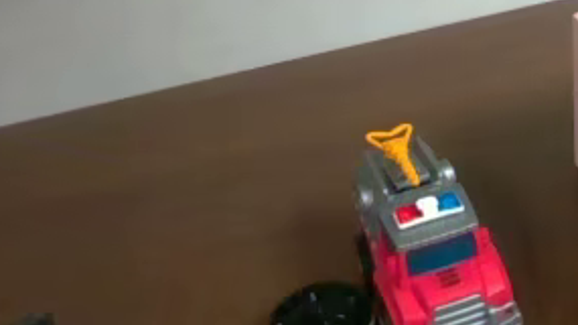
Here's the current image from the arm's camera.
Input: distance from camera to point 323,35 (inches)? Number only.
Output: 24.6
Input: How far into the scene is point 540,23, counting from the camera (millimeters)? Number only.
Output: 577
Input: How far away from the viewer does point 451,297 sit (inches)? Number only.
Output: 11.2
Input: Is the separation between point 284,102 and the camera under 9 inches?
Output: no
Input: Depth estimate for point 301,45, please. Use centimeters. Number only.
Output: 62.9
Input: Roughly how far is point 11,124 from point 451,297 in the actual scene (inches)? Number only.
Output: 19.6
